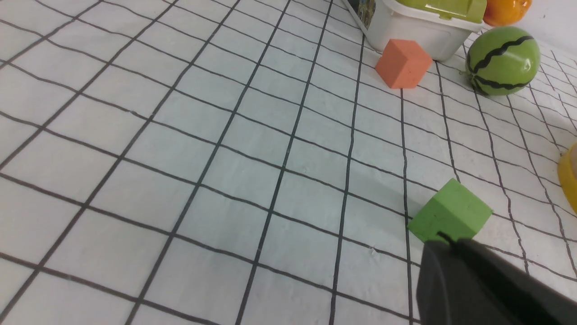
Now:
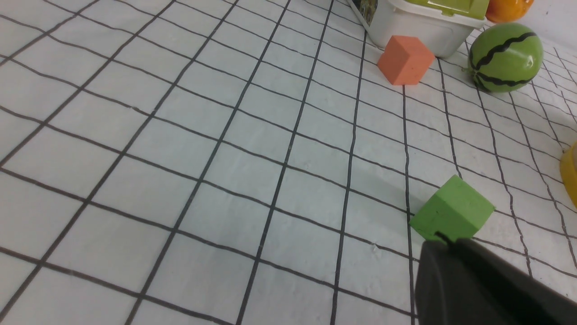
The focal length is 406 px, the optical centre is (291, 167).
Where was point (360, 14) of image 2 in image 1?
[358, 17]
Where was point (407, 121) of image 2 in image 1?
[405, 124]
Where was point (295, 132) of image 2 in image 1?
[294, 136]
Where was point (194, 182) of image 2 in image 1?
[192, 186]
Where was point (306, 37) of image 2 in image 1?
[304, 41]
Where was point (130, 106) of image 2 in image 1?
[128, 110]
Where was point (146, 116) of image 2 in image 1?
[144, 120]
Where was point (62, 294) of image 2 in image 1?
[60, 299]
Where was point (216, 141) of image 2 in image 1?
[214, 145]
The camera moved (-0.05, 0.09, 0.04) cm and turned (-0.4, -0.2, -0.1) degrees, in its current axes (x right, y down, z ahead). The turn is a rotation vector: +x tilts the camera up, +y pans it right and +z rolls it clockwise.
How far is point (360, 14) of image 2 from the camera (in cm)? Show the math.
Match in image 1: (358, 17)
Lens distortion: small
Without the rotation = (358, 17) rotated by (0.4, 0.2, 0.1) degrees = (360, 14)
Parallax in x = 360 − 360 = 0 px, too small to triangulate
Depth ≈ 49.9 cm
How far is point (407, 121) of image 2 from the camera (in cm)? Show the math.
Match in image 1: (405, 124)
Lens distortion: small
Without the rotation = (405, 124) rotated by (0.4, 0.2, 0.1) degrees = (407, 121)
Parallax in x = 407 − 407 = 0 px, too small to triangulate
Depth ≈ 39.0 cm
